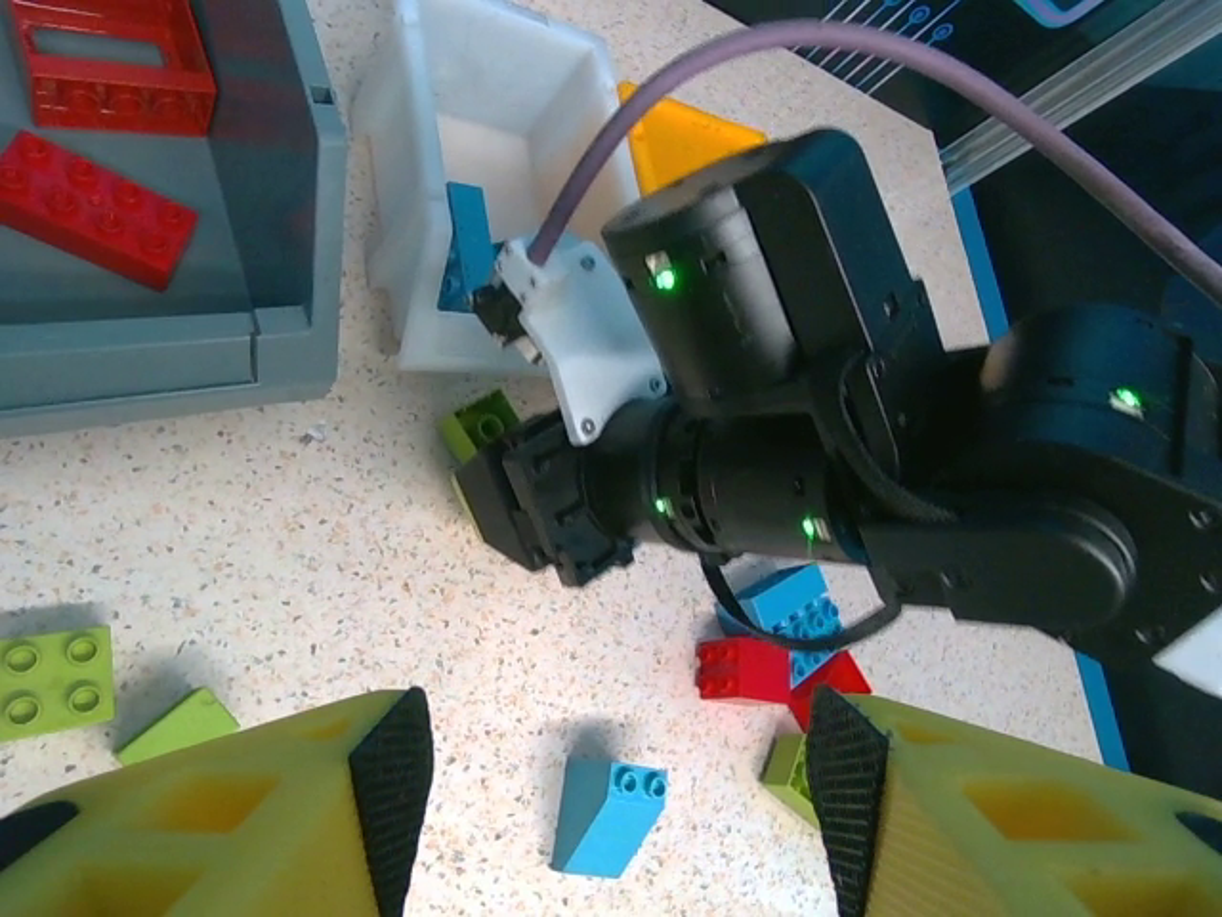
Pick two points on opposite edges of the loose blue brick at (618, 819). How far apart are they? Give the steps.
Physical size: about 4.3 cm
Edge pixels: (559, 811), (654, 825)
Apparent size = sqrt((654 - 559)^2 + (825 - 811)^2) = 96 px
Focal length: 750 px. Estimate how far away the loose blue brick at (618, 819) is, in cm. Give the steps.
Depth = focal length * physical size / apparent size = 750 * 4.3 / 96 = 33.6 cm
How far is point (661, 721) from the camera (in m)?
0.39
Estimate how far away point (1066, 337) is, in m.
0.19
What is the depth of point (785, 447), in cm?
22.0
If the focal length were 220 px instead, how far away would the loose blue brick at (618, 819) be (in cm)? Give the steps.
Depth = focal length * physical size / apparent size = 220 * 4.3 / 96 = 9.9 cm
